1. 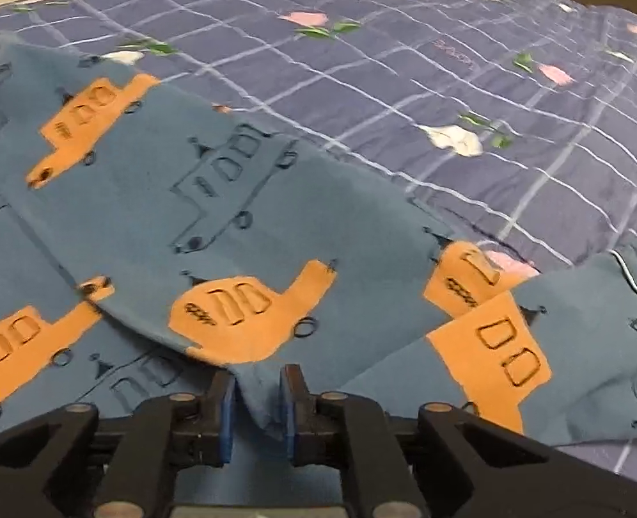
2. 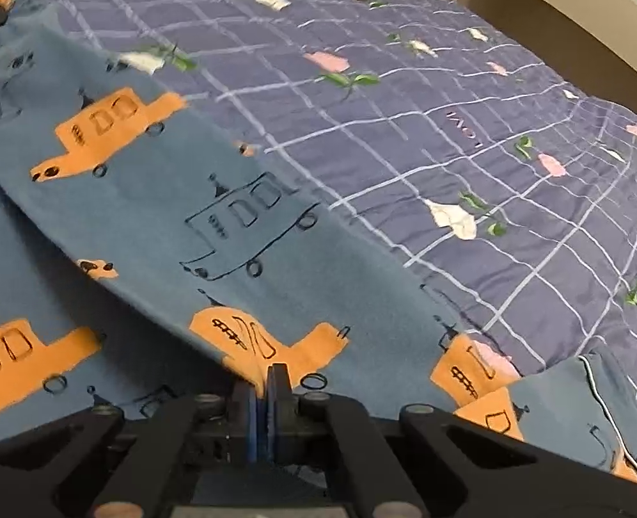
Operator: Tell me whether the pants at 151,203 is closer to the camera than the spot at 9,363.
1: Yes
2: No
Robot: 2
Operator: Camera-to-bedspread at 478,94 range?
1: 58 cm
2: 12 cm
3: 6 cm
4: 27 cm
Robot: 1
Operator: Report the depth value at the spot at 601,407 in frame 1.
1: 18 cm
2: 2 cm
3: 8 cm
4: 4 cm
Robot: 1
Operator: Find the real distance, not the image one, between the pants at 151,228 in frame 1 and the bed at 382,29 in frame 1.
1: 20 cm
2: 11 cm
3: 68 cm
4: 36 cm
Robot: 4
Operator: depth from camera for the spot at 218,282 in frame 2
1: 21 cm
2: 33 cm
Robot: 1
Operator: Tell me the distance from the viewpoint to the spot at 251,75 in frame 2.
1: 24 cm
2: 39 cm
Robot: 2
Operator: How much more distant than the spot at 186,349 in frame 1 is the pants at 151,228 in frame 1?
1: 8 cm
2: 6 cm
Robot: 2
